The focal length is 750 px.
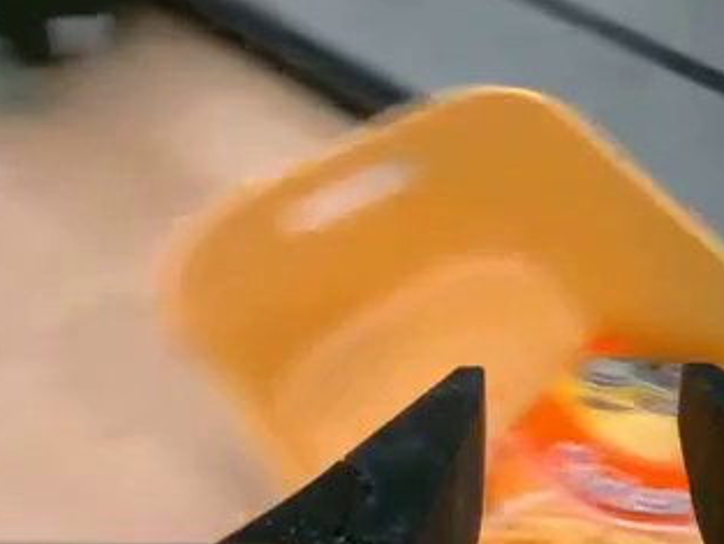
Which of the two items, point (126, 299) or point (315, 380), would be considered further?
point (126, 299)

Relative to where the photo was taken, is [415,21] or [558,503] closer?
[558,503]

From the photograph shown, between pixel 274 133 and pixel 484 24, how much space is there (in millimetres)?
1467

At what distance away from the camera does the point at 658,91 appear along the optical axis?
1.51 m

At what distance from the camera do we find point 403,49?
65.78 inches

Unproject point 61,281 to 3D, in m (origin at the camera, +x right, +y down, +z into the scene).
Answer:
(-0.118, 0.004, 0.327)

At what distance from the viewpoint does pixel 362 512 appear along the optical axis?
6.5cm

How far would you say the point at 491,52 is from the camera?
1640mm

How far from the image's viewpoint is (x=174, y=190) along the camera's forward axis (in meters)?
0.35

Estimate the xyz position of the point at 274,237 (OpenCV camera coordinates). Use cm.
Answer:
(-2.7, -1.1, 25.0)

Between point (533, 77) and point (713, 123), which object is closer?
point (713, 123)

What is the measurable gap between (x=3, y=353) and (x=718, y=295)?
10.23 inches

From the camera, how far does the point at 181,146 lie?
0.36 meters

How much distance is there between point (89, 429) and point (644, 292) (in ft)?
0.66

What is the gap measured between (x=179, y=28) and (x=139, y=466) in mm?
238

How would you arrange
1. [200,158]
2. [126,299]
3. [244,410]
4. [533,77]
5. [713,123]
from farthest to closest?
[533,77]
[713,123]
[200,158]
[126,299]
[244,410]

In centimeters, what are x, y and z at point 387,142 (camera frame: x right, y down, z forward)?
(0.9, -4.3, 25.3)

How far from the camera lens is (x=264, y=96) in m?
0.38

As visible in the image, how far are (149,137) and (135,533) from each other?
18.4 cm

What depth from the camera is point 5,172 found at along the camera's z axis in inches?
14.38

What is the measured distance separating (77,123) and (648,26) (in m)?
1.57

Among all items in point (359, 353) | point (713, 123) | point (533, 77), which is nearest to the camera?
point (359, 353)

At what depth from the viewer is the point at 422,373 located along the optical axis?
27.5 centimetres
